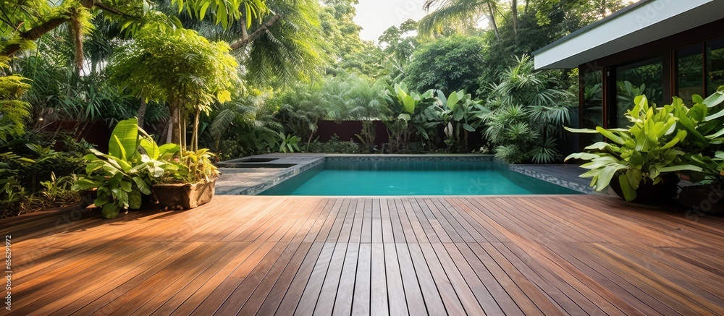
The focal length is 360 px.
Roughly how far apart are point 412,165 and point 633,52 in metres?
5.49

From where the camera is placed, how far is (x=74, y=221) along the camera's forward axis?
2.84 metres

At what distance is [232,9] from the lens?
2.34 meters

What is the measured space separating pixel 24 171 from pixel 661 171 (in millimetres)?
5789

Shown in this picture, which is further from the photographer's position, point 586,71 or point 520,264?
point 586,71

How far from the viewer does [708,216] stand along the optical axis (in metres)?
2.98

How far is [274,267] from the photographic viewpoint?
1.86 m

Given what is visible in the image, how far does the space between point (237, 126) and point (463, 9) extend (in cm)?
986

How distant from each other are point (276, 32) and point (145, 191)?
20.6ft

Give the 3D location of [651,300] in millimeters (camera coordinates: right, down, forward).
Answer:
(1183, 582, 1486)

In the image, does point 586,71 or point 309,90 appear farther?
point 309,90

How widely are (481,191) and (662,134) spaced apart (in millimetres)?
3278

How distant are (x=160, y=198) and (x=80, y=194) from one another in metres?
0.68

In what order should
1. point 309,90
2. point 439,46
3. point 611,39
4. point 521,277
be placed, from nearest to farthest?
point 521,277 → point 611,39 → point 309,90 → point 439,46

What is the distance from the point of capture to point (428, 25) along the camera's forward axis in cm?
1519

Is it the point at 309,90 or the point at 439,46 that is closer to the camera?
the point at 309,90

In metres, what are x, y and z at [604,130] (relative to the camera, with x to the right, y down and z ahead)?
(2.29, -0.26, 3.45)

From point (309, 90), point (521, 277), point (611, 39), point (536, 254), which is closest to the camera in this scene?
point (521, 277)

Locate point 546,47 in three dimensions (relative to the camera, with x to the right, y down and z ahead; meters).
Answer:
(3.60, -2.16, 7.09)

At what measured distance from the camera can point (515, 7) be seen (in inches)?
512

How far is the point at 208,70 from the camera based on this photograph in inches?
137

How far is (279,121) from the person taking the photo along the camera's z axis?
12523mm

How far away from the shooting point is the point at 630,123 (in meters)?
6.00
